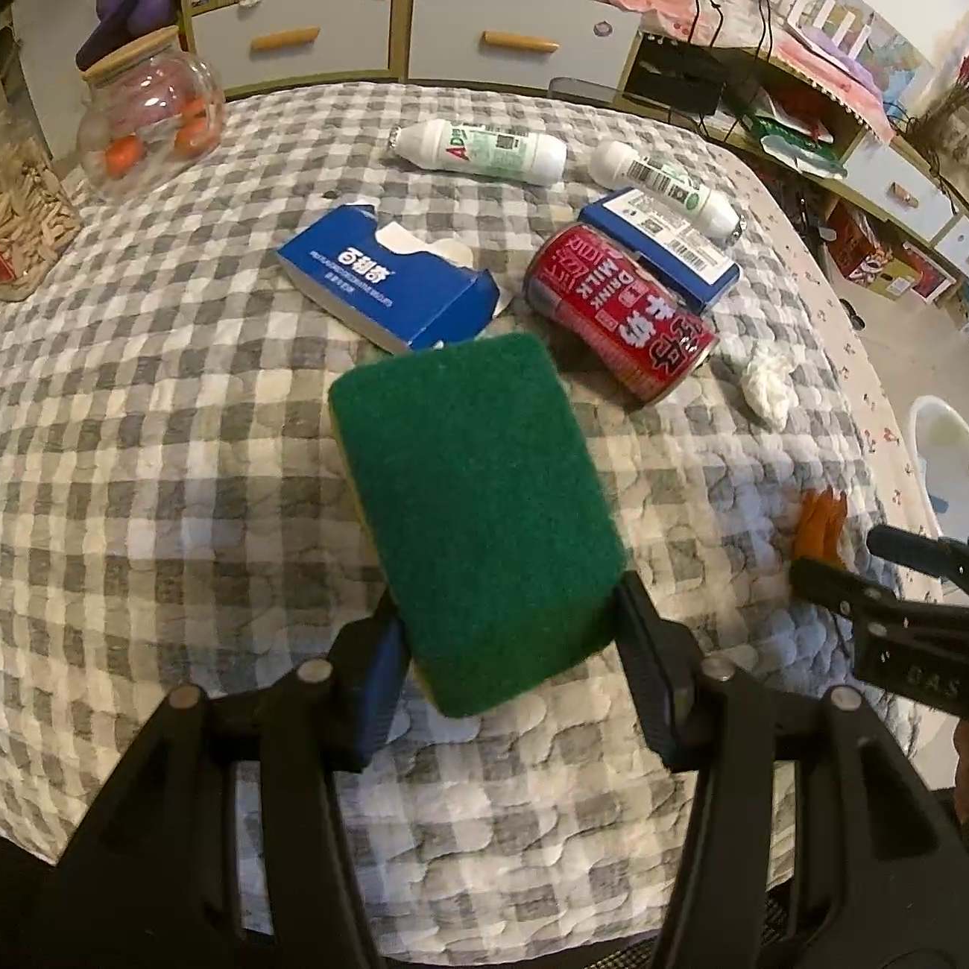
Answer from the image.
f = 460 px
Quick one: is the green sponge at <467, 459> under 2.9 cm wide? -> No.
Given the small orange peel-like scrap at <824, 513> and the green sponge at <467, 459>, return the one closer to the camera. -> green sponge
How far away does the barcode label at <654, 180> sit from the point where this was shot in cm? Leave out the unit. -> 25.0
